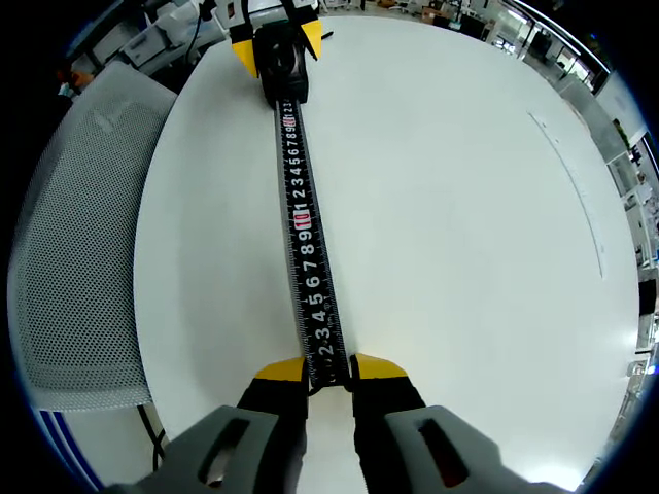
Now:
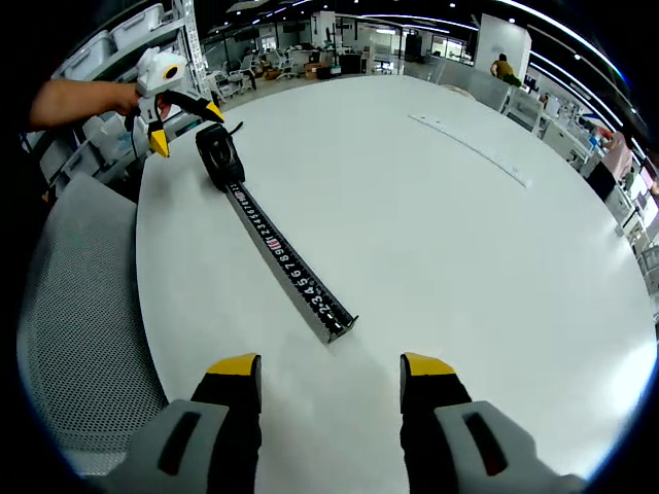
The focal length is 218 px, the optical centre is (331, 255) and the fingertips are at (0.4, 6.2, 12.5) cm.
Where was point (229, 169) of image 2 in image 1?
[288, 82]
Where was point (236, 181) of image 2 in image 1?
[293, 100]
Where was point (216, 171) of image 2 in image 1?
[270, 79]
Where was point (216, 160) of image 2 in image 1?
[272, 66]
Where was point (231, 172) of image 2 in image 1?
[290, 86]
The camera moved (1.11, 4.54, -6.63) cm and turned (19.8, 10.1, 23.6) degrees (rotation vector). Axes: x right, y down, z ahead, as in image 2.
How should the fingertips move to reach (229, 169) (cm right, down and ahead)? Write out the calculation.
Match in image 1: (288, 82)
Lens distortion: too large to triangulate
Depth ≈ 25.0 cm
Right of the camera ≈ -13.6 cm
Down from the camera ≈ -11.4 cm
Offset = (right, down, depth) - fingertips = (-13.6, -11.4, 25.0) - (0.4, 6.2, 12.5) = (-14.0, -17.6, 12.5) cm
Between the fingers? no
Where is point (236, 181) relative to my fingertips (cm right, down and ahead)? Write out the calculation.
Match in image 1: (293, 100)
Lens distortion: too large to triangulate
Depth ≈ 26.3 cm
Right of the camera ≈ -12.9 cm
Down from the camera ≈ -9.9 cm
Offset = (right, down, depth) - fingertips = (-12.9, -9.9, 26.3) - (0.4, 6.2, 12.5) = (-13.3, -16.1, 13.8) cm
Between the fingers? no
